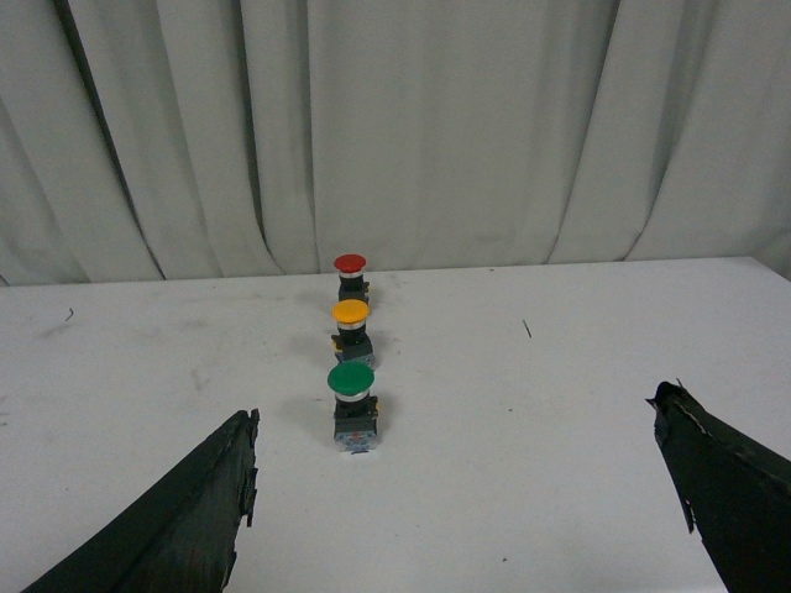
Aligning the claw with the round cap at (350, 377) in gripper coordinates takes 4.6 cm to the left and 18.4 cm down.
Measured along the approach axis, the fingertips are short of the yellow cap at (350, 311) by 34.2 cm.
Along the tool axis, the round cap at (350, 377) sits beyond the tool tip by 24.1 cm.
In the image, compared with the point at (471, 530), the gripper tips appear higher.
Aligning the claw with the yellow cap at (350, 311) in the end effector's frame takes 5.5 cm to the left and 18.3 cm down.
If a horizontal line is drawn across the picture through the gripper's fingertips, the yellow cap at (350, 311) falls above it.
